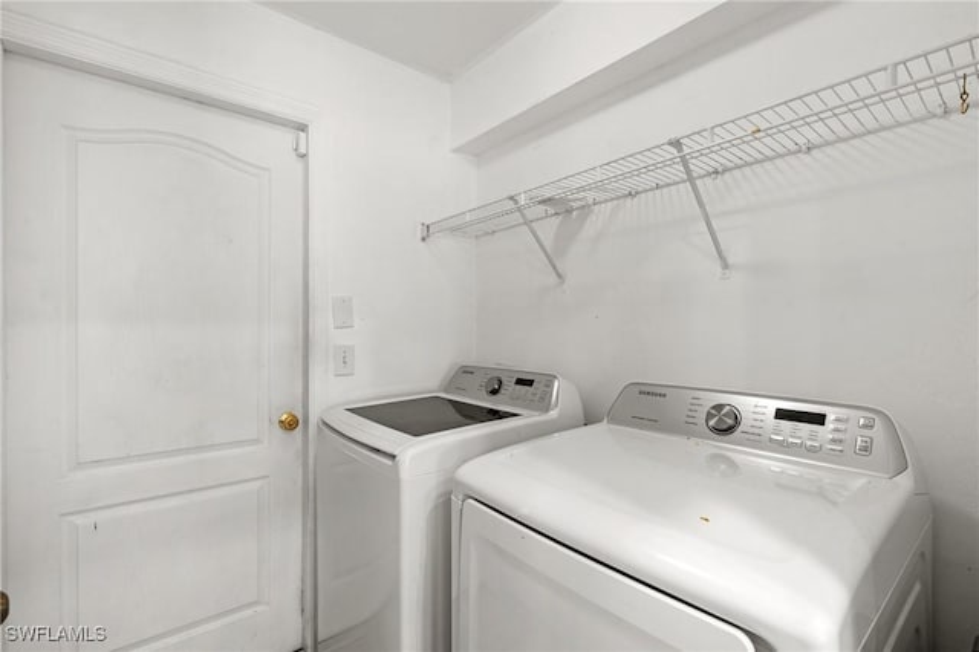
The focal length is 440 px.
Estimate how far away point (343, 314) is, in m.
1.846
